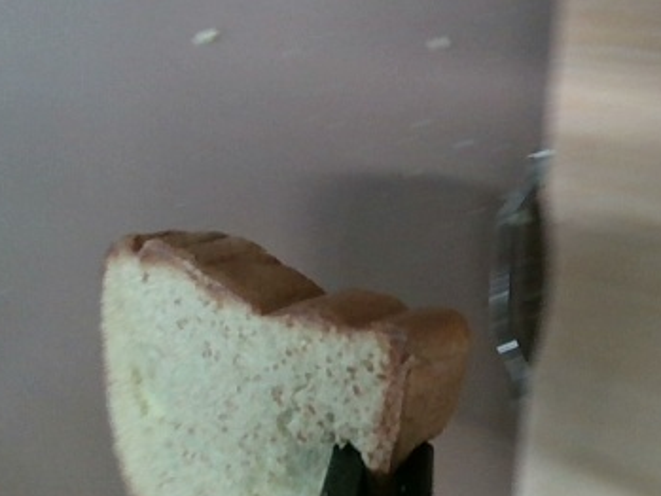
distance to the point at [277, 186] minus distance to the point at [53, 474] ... -29cm
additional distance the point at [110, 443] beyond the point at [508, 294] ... 26cm
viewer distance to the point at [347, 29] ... 29cm
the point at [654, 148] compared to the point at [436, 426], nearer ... The point at [436, 426]
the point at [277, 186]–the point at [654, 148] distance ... 18cm
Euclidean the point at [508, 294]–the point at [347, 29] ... 13cm
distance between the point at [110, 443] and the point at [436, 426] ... 45cm
